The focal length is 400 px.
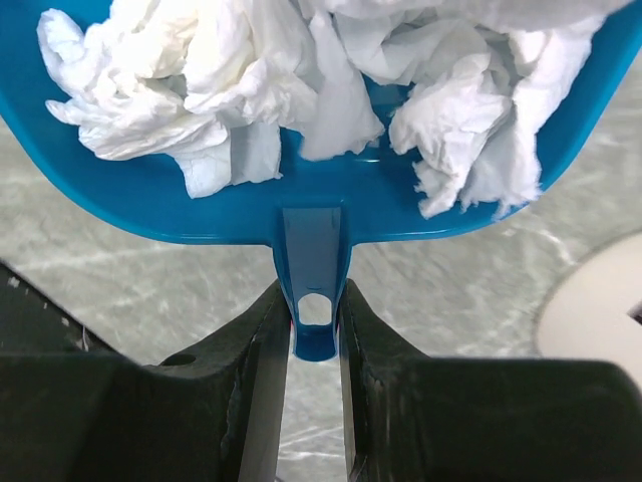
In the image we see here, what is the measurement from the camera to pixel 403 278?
0.285 m

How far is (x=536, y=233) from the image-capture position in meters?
0.290

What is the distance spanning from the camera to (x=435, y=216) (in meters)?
0.101

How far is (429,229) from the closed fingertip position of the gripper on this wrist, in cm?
6.2

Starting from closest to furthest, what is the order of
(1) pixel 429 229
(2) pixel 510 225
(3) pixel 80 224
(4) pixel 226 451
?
(4) pixel 226 451 < (1) pixel 429 229 < (3) pixel 80 224 < (2) pixel 510 225

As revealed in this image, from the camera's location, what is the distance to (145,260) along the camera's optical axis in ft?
0.764

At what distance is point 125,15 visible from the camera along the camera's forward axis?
6.8 centimetres

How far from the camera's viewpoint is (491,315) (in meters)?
0.330

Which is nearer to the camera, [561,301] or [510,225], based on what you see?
[510,225]

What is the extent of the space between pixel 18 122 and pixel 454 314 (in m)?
0.305

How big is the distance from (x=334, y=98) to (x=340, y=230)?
37 mm

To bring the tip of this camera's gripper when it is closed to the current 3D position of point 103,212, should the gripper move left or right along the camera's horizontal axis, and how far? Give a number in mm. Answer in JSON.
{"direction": "left", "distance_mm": 45}

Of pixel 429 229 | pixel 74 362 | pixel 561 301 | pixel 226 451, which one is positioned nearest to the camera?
pixel 74 362

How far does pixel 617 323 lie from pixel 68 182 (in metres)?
0.329

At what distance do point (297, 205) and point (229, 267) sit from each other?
0.517 ft

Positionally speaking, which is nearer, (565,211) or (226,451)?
(226,451)

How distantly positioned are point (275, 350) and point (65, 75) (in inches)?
3.12

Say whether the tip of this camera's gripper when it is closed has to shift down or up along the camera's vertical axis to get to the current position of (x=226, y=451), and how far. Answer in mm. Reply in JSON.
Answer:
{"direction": "down", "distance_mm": 17}

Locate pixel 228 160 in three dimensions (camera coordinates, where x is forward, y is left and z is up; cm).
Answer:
(9.2, 2.3, 1.8)

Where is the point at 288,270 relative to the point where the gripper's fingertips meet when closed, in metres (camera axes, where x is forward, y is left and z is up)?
(-0.034, 0.006, 0.009)

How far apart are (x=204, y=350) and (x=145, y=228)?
3.3 cm

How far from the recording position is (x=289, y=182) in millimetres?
105

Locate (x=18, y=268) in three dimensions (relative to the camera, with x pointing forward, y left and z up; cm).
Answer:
(21.8, 17.4, -1.7)

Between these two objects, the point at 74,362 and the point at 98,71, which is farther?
the point at 98,71

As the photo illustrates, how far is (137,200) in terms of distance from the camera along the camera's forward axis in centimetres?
9.3

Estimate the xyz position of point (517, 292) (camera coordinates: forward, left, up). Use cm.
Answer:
(32.1, -15.4, -4.4)

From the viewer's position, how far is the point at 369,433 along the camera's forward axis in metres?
0.062
